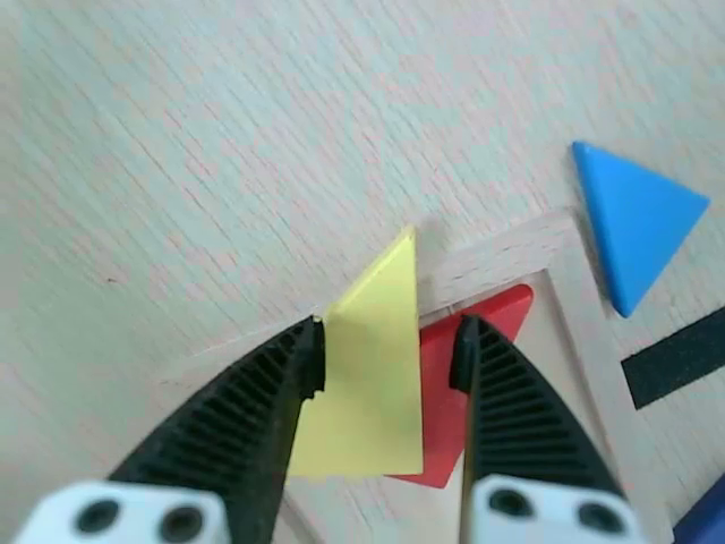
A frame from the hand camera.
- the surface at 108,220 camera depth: 13.4 centimeters
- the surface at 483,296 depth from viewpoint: 13.9 centimeters
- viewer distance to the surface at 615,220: 12.4 centimeters
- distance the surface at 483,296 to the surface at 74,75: 11.5 centimeters
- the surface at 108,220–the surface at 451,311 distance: 9.4 centimeters
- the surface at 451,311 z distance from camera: 14.2 centimeters
